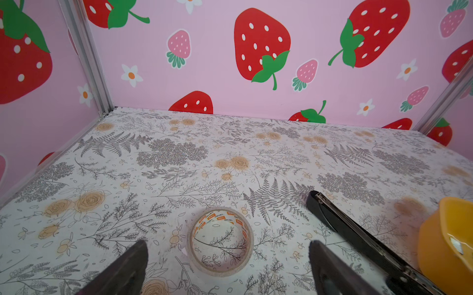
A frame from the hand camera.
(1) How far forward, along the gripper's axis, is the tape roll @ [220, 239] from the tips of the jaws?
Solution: 10.5 centimeters
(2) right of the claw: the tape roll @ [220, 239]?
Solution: no
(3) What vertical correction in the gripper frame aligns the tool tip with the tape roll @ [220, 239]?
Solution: 12.6 centimeters down
